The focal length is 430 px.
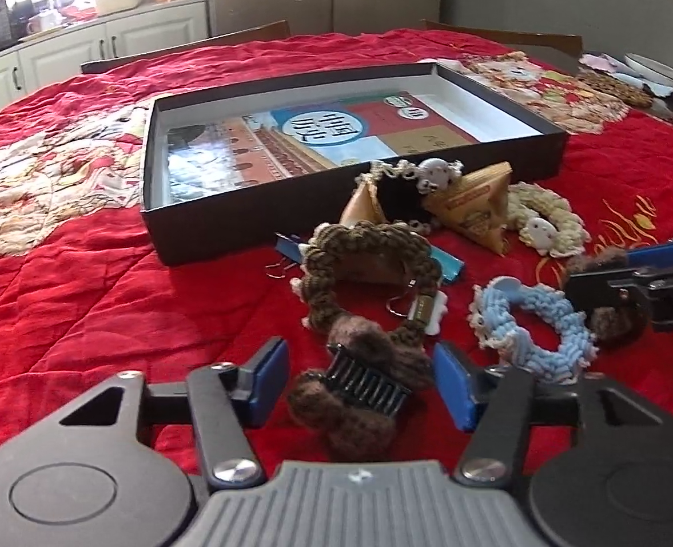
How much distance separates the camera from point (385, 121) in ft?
1.26

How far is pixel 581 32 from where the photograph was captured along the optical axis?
96.1cm

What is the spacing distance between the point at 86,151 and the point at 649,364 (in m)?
0.50

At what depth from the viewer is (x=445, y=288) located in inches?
8.89

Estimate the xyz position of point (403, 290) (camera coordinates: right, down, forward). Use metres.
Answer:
(0.035, 0.009, 0.224)

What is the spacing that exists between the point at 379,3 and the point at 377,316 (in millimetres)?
1589

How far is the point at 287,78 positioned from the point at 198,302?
11.11 inches

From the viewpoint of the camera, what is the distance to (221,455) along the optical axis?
6.6 centimetres

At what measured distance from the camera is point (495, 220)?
0.25 m

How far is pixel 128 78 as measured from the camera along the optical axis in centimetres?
56.0

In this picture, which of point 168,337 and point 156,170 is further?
point 156,170

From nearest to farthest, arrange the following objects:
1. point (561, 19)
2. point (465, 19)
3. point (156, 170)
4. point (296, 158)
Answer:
point (156, 170) → point (296, 158) → point (561, 19) → point (465, 19)

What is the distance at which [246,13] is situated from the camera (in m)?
1.29

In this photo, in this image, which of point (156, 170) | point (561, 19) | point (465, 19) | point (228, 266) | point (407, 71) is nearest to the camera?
point (228, 266)

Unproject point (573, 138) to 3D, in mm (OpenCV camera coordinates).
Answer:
(247, -138, 380)

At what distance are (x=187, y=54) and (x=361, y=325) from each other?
65.8cm

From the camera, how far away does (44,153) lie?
0.39 m

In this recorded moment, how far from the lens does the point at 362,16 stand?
1.41m

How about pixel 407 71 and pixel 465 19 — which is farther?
pixel 465 19

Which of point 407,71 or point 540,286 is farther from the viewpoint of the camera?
point 407,71

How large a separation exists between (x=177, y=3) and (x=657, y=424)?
196.3cm

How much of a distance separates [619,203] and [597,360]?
0.583 ft

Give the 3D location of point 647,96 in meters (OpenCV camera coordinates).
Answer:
(0.560, -0.311, 0.568)
